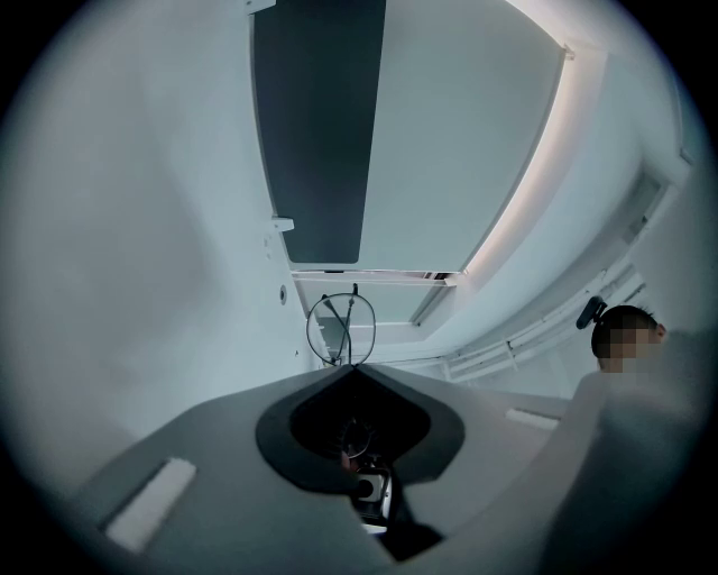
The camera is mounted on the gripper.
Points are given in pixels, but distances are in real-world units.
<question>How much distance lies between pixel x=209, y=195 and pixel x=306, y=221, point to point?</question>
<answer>About 27.1 centimeters.</answer>
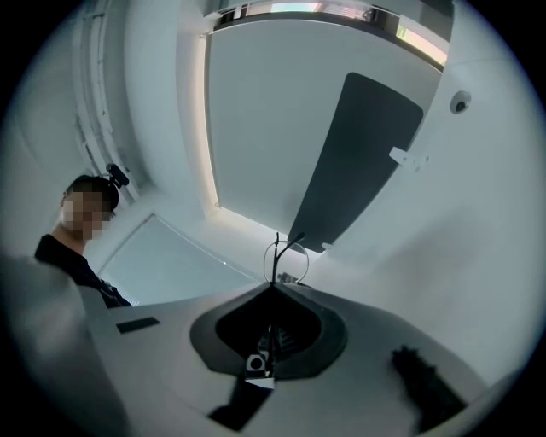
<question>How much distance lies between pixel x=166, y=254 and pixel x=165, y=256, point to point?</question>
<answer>About 2.0 centimeters.</answer>
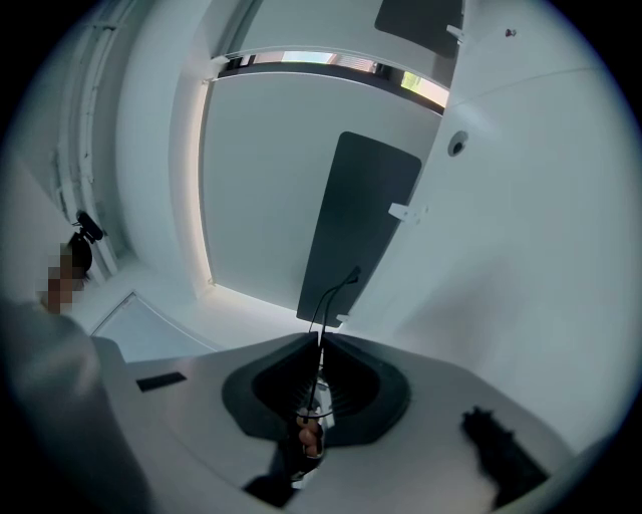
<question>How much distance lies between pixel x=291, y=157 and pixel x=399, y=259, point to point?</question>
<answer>About 52.9 centimeters.</answer>
